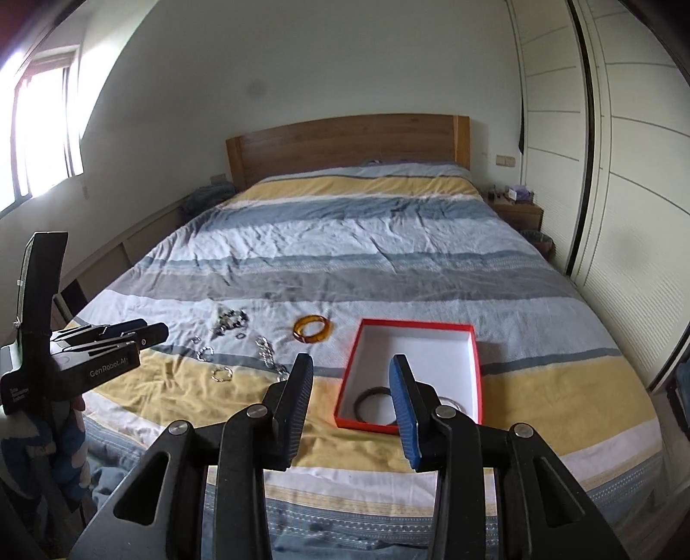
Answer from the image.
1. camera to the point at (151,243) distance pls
155.7 cm
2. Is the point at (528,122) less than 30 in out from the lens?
nope
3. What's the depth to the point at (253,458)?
6.0 cm
